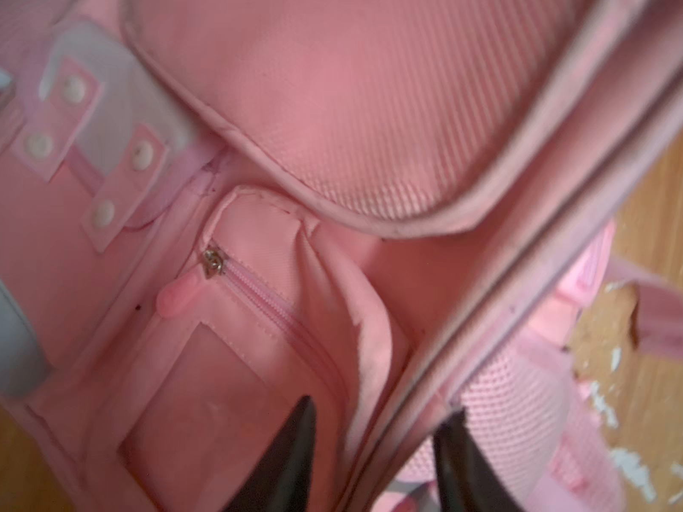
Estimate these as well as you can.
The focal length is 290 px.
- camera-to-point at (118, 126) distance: 15.4cm
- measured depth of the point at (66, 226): 16.4cm
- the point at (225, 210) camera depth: 14.0cm
